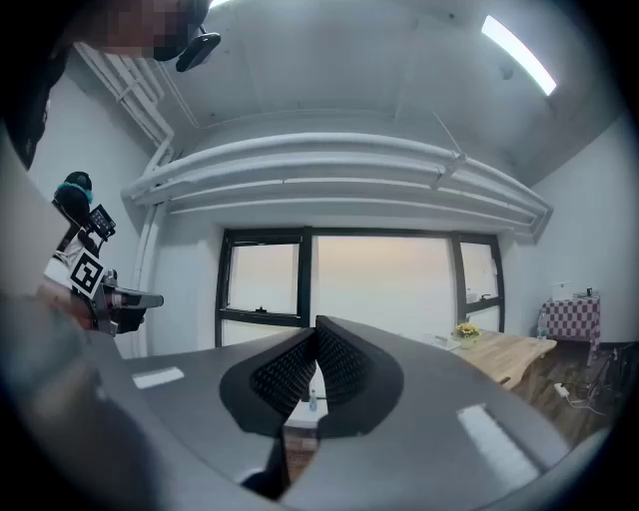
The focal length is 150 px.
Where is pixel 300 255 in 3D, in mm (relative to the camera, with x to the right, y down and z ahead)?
(-170, 56, 1387)

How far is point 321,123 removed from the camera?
28.10 inches

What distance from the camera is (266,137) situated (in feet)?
2.35

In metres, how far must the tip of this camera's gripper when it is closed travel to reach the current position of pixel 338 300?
1.35

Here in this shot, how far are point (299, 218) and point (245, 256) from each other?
72.4cm

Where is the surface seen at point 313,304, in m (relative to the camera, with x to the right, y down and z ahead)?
(-0.050, 0.522, 1.371)

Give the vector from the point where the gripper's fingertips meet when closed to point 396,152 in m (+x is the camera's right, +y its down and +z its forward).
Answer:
(0.485, -0.649, 0.651)

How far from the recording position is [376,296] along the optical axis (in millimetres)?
1359

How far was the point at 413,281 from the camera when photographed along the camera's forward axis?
1.36 meters

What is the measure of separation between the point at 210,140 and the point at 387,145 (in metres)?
1.14

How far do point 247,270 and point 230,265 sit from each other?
0.691 feet

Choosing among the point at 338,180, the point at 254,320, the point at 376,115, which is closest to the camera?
the point at 376,115

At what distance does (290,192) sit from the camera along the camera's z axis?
1238mm

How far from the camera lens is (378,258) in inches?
56.18

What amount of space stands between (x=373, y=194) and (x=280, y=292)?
1.24m

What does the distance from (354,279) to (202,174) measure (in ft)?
5.26

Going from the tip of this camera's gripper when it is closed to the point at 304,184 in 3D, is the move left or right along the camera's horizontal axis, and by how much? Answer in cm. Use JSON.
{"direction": "left", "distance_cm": 10.6}

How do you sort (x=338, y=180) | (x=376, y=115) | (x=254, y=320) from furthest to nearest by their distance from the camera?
(x=254, y=320) > (x=338, y=180) > (x=376, y=115)

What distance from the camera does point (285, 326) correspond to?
1309mm

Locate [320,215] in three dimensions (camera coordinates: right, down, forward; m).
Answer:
(0.022, -0.284, 1.200)

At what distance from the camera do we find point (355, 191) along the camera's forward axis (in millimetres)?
1199

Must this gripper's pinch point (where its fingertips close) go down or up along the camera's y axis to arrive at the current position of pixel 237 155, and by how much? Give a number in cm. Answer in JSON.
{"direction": "up", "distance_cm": 66.4}

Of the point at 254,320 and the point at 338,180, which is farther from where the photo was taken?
the point at 254,320

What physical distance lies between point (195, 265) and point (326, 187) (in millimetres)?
1375

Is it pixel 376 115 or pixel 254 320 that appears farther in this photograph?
pixel 254 320

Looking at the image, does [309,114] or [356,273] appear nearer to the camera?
[309,114]

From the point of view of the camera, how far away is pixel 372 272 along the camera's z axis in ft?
4.61
